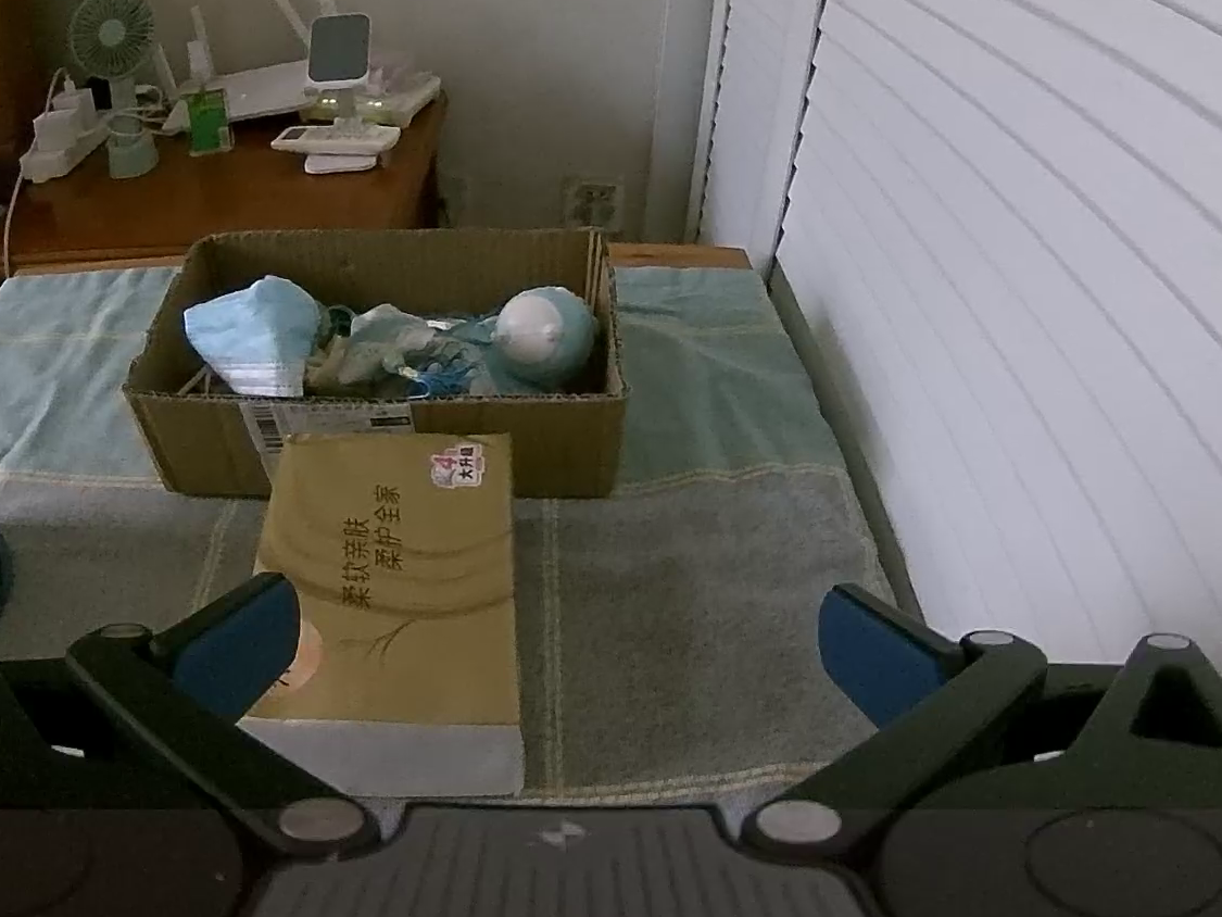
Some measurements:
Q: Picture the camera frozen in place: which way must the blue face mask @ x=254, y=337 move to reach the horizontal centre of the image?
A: Right
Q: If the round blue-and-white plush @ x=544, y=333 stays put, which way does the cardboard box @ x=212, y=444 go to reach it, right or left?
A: Right
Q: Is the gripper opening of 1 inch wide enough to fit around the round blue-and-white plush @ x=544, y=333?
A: No
